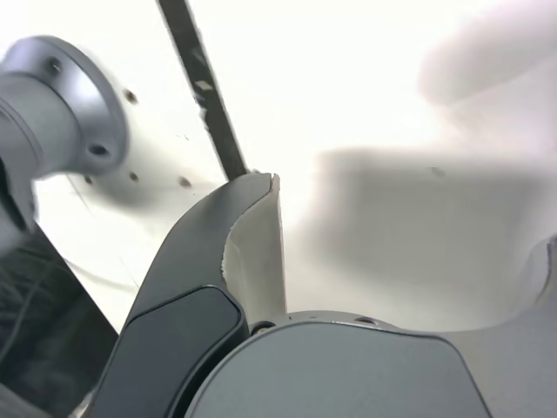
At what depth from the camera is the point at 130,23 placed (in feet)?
0.675

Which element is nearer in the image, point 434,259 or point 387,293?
point 434,259

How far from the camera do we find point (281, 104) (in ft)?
0.651

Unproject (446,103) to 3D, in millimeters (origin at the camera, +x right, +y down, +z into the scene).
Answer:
(84, -52, 165)

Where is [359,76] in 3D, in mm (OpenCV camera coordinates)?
(43, -68, 174)

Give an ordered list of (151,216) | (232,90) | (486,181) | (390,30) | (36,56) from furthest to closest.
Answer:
1. (151,216)
2. (36,56)
3. (232,90)
4. (486,181)
5. (390,30)

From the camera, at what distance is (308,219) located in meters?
0.239

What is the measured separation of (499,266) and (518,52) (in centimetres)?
12.2

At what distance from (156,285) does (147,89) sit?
0.190 metres

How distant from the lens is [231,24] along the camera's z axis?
0.183 m

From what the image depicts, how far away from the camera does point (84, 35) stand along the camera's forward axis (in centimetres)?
22.2

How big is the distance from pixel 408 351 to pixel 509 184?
0.528 ft

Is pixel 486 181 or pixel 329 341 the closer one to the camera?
pixel 329 341

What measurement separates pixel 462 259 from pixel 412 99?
0.350 feet

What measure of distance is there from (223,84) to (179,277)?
158 millimetres

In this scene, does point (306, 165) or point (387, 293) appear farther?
point (387, 293)

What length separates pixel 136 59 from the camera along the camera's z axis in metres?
0.218

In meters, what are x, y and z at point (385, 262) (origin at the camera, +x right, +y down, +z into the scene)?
(0.075, 0.037, 0.234)

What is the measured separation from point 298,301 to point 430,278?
111 millimetres

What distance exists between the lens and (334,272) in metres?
0.257

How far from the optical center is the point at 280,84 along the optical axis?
0.630 feet

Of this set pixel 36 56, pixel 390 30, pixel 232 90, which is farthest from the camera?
pixel 36 56

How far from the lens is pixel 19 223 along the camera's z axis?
0.699 feet
